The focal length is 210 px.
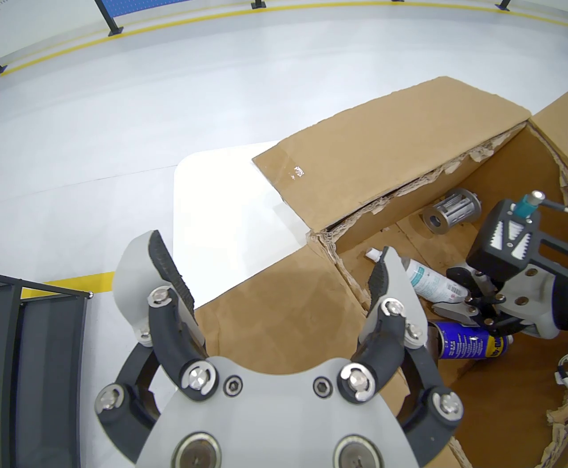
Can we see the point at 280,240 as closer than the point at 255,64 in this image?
Yes

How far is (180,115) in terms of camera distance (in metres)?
1.402

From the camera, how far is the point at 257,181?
36.7 centimetres

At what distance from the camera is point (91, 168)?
1.267 m

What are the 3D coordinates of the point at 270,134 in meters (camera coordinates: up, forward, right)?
(0.640, 1.312, -0.027)

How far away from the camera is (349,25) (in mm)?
1725

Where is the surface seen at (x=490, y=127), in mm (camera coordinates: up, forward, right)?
(112, 198, 218)

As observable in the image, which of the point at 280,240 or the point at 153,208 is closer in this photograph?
the point at 280,240

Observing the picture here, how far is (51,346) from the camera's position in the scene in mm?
872

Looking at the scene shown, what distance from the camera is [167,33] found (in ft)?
5.813

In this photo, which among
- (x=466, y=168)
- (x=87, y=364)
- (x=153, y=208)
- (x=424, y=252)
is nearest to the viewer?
(x=466, y=168)

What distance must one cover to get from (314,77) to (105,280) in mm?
1827

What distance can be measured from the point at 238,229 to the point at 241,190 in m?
0.072

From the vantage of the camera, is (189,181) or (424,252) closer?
(424,252)

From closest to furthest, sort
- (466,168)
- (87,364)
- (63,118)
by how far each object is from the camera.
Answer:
(466,168) < (87,364) < (63,118)

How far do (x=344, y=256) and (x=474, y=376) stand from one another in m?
0.216

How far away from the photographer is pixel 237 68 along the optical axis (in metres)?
1.554

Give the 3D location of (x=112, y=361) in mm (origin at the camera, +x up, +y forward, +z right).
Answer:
(-541, 880, -713)

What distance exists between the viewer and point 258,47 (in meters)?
1.644

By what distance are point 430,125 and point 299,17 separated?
246.6 cm

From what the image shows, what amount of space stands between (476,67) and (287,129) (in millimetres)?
1679

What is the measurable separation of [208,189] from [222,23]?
2371 mm

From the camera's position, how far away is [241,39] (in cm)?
169.0
